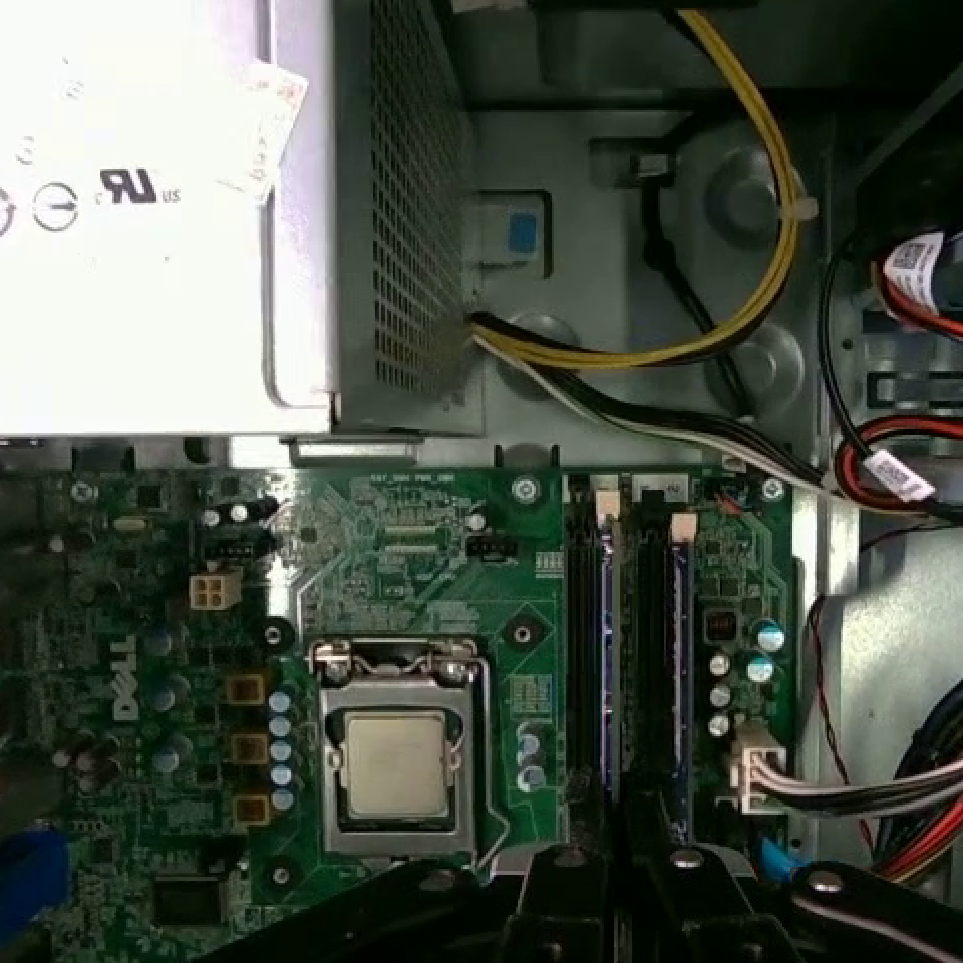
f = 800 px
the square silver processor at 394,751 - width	3.1 cm.
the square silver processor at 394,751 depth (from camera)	23.4 cm.
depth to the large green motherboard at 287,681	23.8 cm.
